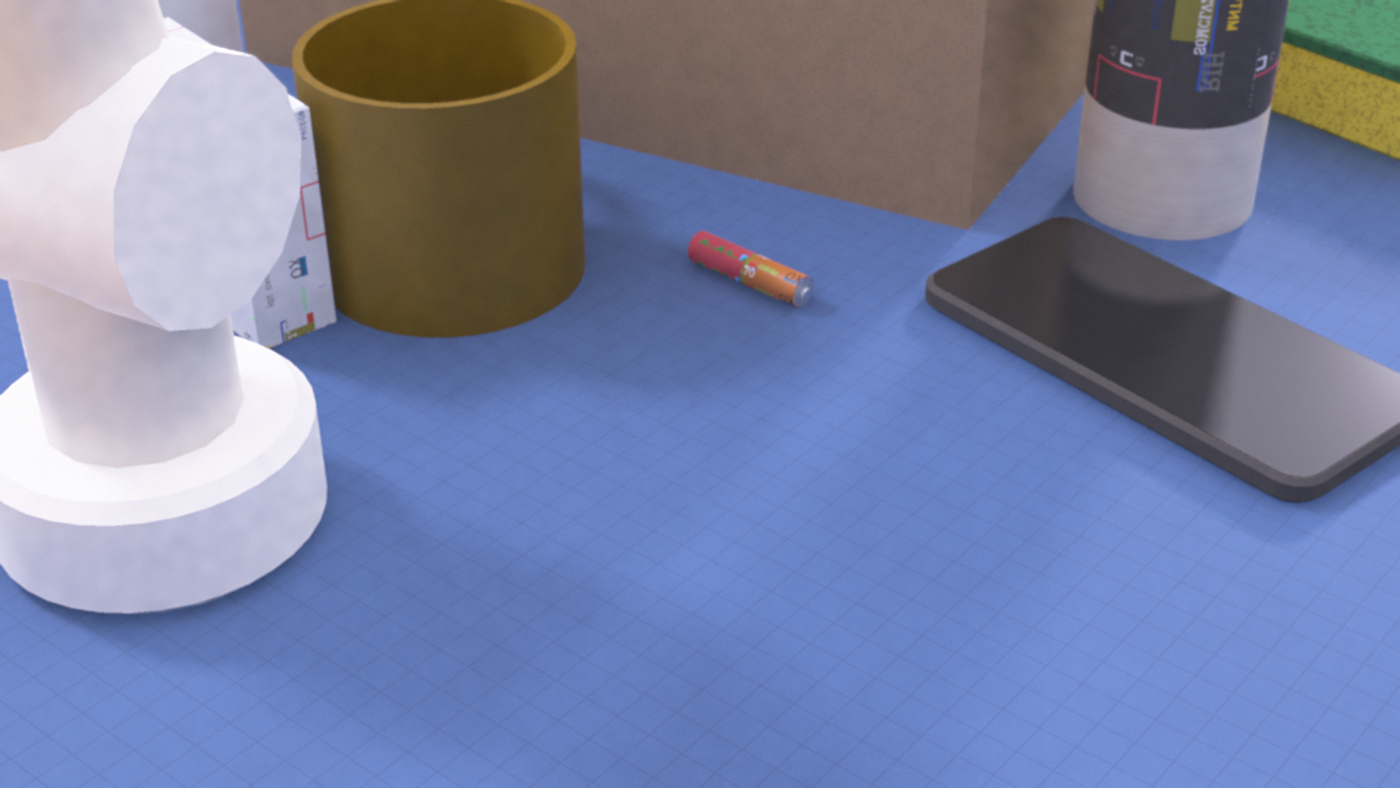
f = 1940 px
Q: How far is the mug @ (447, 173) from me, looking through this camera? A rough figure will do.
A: ~56 cm.
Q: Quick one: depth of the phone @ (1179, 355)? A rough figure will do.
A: ~56 cm.
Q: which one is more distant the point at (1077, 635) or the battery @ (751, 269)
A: The battery @ (751, 269).
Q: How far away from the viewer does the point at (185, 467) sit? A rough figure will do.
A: ~47 cm.
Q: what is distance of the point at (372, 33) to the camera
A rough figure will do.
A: ~61 cm.
